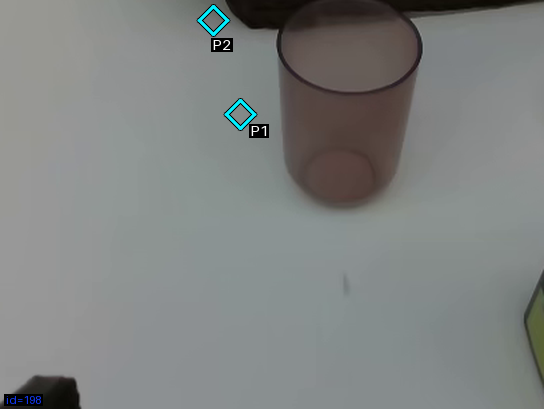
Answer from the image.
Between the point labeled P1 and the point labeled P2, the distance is 3.4 in.
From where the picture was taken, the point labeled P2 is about 20.7 in away.
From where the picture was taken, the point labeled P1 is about 18.7 in away.
